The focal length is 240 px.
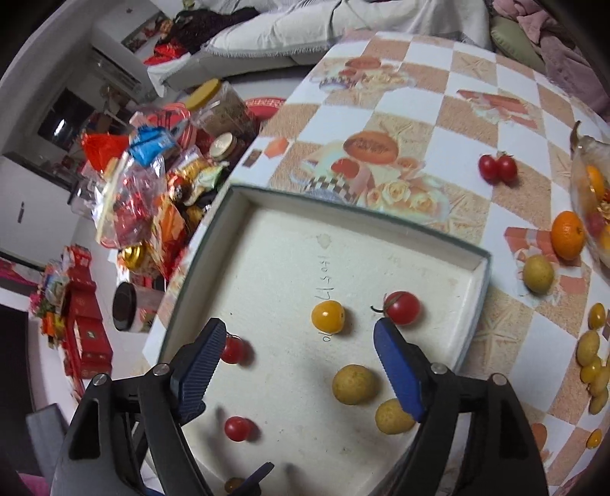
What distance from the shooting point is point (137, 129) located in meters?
0.489

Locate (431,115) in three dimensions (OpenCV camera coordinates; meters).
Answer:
(0.131, -0.144, 0.172)

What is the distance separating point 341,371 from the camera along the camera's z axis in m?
0.131

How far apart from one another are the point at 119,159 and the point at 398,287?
83.9cm

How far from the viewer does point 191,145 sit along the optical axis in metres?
0.569

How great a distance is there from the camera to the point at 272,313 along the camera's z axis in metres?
0.179

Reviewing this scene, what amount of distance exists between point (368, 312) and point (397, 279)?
0.098 feet

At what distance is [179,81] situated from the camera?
151.3 cm

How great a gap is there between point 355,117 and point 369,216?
0.137m

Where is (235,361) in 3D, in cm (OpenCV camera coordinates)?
(-5.0, 7.9, 16.7)

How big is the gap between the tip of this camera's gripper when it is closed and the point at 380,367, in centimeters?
6.4

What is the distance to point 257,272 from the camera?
0.642 ft

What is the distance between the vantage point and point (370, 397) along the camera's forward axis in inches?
5.28

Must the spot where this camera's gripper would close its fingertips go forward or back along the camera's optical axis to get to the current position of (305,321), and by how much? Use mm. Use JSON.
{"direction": "forward", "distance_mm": 38}

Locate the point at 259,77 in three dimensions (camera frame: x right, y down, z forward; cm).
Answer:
(-28.6, -131.7, 129.4)

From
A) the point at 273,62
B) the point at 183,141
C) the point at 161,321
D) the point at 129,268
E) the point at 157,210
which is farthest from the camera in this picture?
the point at 273,62

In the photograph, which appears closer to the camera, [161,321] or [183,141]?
[161,321]

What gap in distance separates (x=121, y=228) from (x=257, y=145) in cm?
44.5

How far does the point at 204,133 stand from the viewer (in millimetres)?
643

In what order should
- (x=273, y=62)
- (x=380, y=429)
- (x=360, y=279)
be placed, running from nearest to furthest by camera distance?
(x=380, y=429), (x=360, y=279), (x=273, y=62)

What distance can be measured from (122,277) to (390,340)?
2.394 ft

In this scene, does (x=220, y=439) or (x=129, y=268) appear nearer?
(x=220, y=439)

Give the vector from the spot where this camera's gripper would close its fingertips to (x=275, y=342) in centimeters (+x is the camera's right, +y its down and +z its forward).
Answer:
(-2.0, 2.6, 4.2)

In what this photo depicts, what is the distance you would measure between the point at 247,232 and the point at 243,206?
0.025 m

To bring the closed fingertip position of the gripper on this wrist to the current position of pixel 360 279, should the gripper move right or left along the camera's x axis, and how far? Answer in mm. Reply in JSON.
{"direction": "right", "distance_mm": 42}

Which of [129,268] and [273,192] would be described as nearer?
[273,192]

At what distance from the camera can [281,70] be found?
1.216 metres
